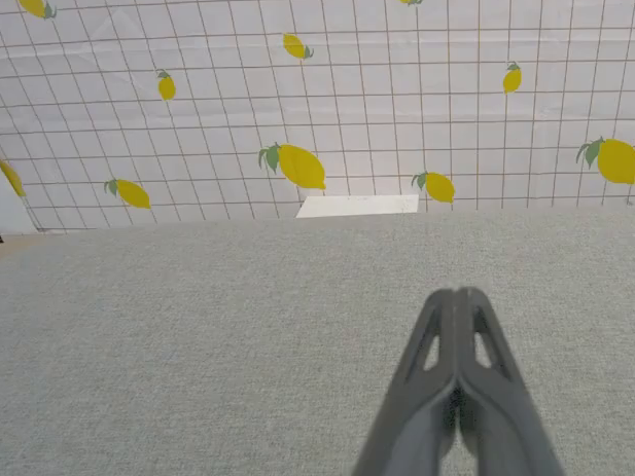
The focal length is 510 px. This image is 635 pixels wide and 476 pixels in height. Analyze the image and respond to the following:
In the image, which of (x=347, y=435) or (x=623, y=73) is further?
(x=623, y=73)

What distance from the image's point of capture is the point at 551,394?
239mm

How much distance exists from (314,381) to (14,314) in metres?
0.25

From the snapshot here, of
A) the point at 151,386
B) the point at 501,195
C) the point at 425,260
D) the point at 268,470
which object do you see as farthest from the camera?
the point at 501,195

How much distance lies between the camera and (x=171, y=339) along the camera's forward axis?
1.133 ft

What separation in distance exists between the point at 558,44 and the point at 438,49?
0.20 meters

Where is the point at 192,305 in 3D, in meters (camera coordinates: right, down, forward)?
(-0.084, 0.047, 0.375)

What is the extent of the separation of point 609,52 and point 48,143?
3.384ft

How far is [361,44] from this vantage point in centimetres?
85.6

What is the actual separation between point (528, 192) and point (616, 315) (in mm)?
689

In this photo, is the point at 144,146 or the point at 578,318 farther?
the point at 144,146

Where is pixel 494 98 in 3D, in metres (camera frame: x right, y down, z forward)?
(0.304, -0.247, 0.846)

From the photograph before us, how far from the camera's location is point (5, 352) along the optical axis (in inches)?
14.75

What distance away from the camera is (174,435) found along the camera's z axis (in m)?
0.27

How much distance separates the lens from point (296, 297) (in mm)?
359

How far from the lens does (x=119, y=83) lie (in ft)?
3.25

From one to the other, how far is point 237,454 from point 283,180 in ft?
2.62

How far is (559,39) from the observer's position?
0.77 m

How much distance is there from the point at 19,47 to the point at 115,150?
8.46 inches

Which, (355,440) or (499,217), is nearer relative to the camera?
(355,440)

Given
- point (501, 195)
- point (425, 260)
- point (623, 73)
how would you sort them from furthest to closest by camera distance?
point (501, 195)
point (623, 73)
point (425, 260)

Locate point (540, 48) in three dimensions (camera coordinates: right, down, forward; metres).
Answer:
(0.363, -0.316, 0.786)

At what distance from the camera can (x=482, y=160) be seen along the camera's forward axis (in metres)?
0.91
